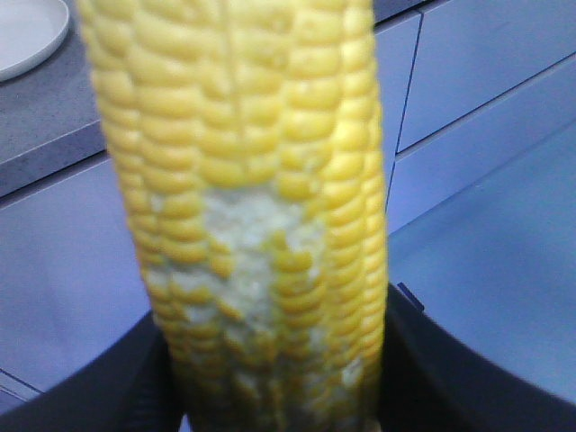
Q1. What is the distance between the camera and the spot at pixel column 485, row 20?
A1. 81.1 cm

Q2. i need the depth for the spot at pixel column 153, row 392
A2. 8.2 cm

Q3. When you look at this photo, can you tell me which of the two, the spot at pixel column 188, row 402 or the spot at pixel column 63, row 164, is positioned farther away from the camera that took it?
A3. The spot at pixel column 63, row 164

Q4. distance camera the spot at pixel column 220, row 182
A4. 7.1 cm

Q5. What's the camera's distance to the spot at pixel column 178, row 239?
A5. 7.6 cm

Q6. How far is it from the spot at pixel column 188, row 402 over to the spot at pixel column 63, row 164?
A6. 46.8 cm

